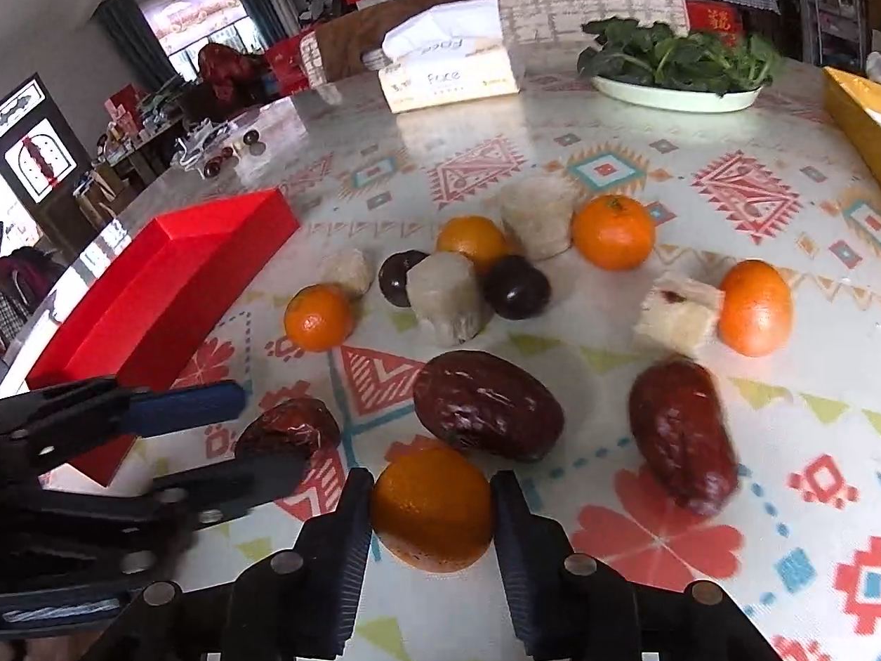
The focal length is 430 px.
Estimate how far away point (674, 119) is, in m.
0.26
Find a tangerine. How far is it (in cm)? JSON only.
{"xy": [432, 506], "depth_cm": 10.4}
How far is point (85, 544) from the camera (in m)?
0.08
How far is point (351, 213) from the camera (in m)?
0.29
